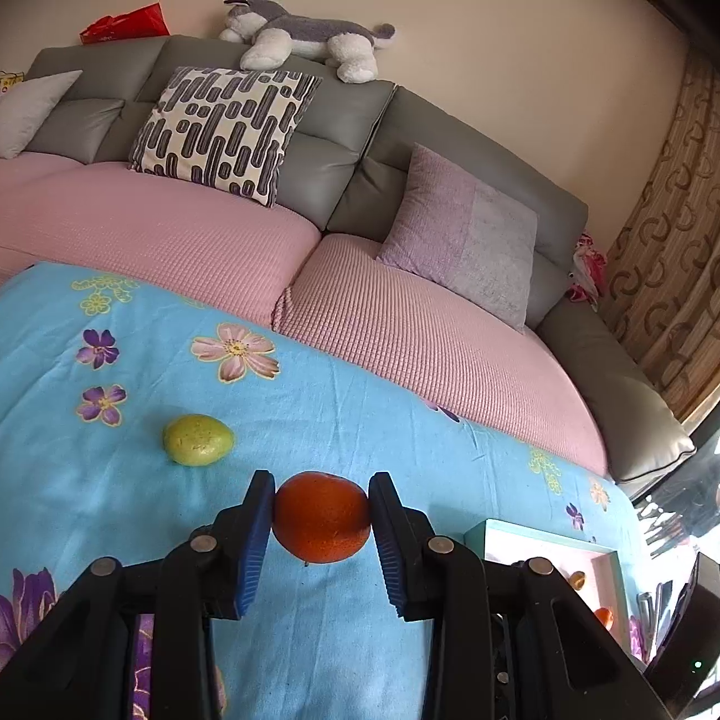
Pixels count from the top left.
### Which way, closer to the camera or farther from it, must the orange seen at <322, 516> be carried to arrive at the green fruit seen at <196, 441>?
farther

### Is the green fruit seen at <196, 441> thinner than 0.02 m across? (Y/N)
N.

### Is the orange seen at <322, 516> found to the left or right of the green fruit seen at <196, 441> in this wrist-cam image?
right

